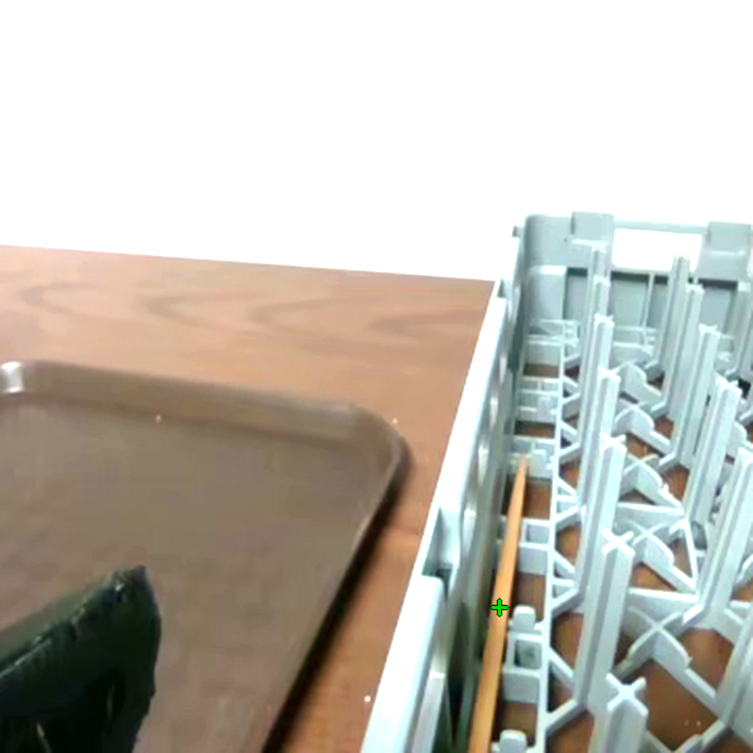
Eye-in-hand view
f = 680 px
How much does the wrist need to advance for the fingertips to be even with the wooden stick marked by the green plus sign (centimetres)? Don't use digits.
fourteen centimetres
